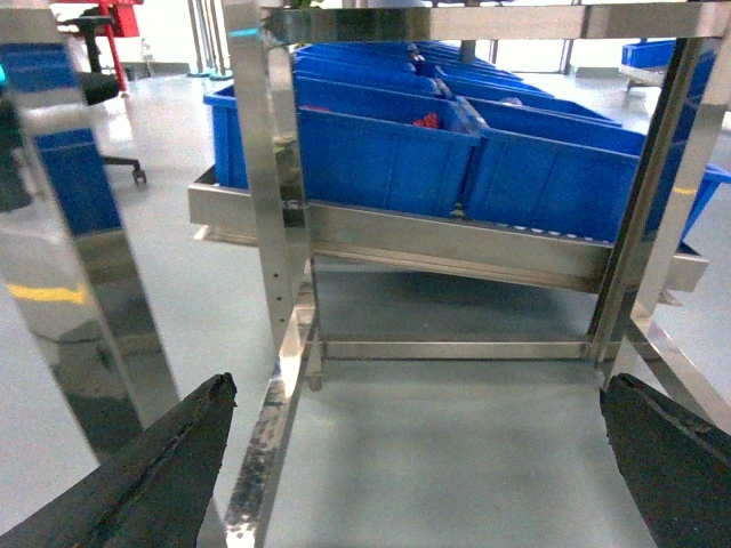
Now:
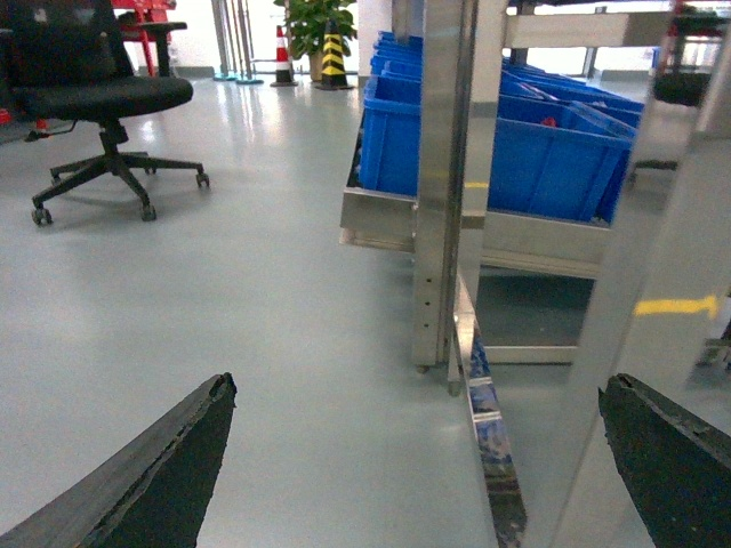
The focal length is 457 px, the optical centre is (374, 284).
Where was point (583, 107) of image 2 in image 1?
[461, 103]
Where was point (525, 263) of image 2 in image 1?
[381, 258]
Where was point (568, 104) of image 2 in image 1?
[454, 100]
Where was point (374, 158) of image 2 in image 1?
[222, 153]
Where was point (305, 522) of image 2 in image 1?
hidden
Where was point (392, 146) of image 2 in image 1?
[236, 142]
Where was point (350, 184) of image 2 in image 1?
[201, 179]
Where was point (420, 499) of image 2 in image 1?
hidden
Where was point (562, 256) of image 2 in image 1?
[416, 251]
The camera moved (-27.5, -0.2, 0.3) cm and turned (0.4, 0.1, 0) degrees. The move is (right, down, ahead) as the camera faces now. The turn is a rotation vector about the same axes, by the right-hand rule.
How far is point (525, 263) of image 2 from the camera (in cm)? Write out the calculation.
Match in image 1: (381, 258)
Lens distortion: small
With the camera's turn undone = (381, 258) rotated by (-0.4, -0.1, 0) degrees = (380, 261)
Shift in x = 380 - 525 = -145 px
Pixels from centre = 380 - 374 = 6 px
Depth = (focal length · move right - pixels from centre · move ahead) / shift = (457 · (-27.5) - 6 · 0.3) / (-145) = (-12567.5 - 1.8) / (-145) = -12569.3 / (-145) = 86.7 cm
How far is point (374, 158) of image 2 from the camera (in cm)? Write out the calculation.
Match in image 1: (222, 153)
Lens distortion: small
With the camera's turn undone = (222, 153) rotated by (-0.4, -0.1, 0) degrees = (221, 156)
Shift in x = 221 - 374 = -153 px
Pixels from centre = 221 - 374 = -153 px
Depth = (focal length · move right - pixels from centre · move ahead) / shift = (457 · (-27.5) - (-153) · 0.3) / (-153) = (-12567.5 - (-45.9)) / (-153) = -12521.6 / (-153) = 81.8 cm
